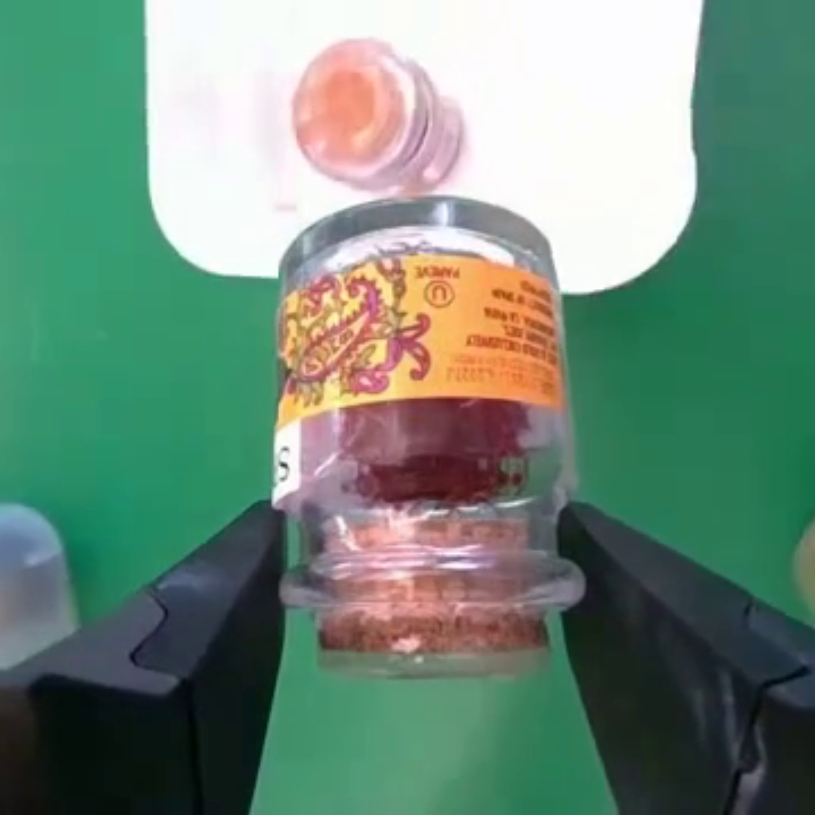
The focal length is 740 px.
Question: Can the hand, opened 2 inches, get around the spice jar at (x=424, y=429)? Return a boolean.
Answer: True

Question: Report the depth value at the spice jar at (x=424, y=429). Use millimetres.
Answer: Approx. 91 millimetres.

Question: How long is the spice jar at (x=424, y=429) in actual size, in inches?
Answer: Approx. 2.5 inches.

